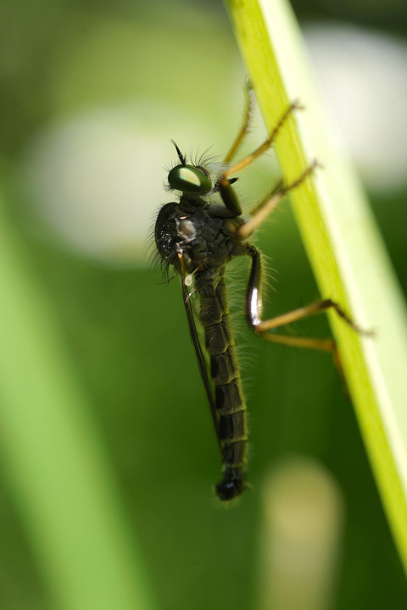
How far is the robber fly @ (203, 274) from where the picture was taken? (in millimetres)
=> 41 mm
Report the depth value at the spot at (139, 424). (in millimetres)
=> 40 mm
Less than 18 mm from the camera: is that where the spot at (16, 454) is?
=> No
